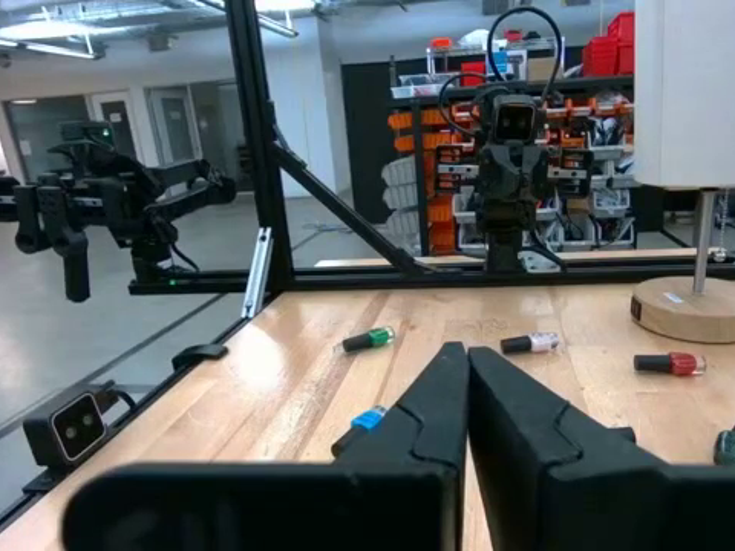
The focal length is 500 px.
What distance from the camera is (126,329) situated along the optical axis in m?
3.14

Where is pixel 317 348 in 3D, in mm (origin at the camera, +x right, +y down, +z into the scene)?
(-57, 87, 596)

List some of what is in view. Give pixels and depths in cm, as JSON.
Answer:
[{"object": "table", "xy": [535, 401], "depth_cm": 7.3}]

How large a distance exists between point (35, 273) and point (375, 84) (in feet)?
10.99

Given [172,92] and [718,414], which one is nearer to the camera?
[718,414]

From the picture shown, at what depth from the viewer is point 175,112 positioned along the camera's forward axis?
5143mm

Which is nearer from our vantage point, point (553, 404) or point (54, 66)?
point (553, 404)

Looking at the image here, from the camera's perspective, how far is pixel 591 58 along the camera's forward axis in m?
2.09

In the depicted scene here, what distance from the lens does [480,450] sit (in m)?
0.09

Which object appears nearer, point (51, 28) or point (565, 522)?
point (565, 522)

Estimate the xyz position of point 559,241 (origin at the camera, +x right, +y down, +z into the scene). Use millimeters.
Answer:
(919, -164, 2283)

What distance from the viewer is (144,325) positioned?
10.413 feet

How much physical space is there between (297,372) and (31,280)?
4680mm

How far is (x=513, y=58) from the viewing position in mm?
2090

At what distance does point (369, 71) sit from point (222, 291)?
3.30m

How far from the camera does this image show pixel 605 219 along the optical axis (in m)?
2.17

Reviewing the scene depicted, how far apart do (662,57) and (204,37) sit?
17.392ft

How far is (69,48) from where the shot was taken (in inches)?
196.87
